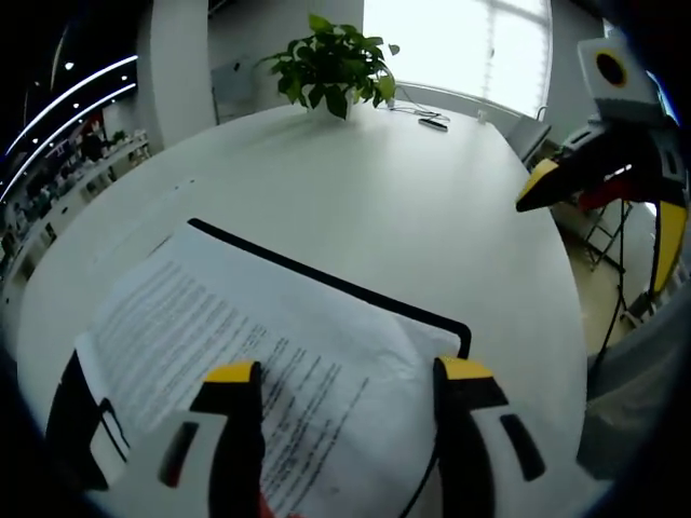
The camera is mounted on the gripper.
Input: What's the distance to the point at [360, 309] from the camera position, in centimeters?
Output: 14.5
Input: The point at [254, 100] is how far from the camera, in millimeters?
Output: 2214
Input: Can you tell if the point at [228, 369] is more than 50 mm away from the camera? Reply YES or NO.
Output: YES
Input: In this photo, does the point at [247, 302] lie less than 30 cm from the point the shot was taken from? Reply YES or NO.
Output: YES
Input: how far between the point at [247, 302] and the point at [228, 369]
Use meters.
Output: 0.069
